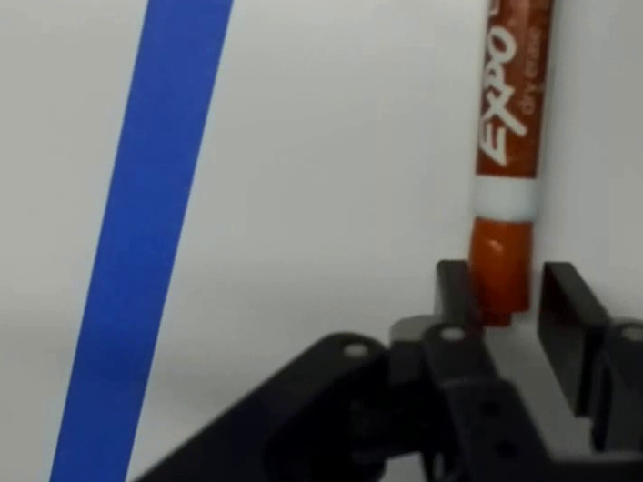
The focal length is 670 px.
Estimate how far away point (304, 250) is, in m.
0.190
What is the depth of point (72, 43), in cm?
18.9
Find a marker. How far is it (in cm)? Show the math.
Pixel: (518, 83)
Endpoints: (478, 110), (543, 116)
Size in the image = √((543 - 478)² + (116 - 110)²) = 65 px
Actual size ≈ 1.6 cm
Depth = focal length × actual size / size in the image = 670 × 1.6 / 65 = 16.5 cm
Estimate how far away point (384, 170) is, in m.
0.185
